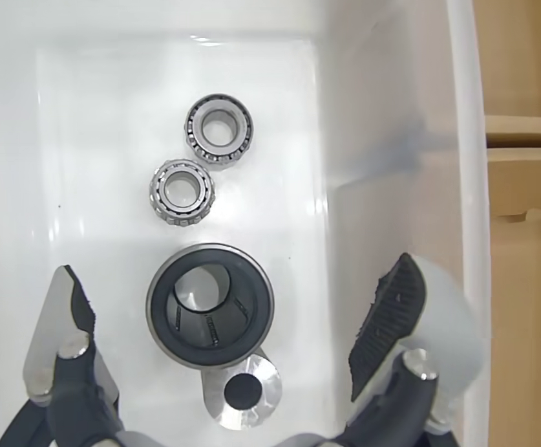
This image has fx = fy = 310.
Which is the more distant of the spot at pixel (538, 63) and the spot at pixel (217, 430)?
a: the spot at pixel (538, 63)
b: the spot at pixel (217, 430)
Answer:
a
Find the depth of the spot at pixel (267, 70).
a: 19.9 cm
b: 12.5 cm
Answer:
a
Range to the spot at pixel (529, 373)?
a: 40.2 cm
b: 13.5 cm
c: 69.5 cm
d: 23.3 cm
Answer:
d
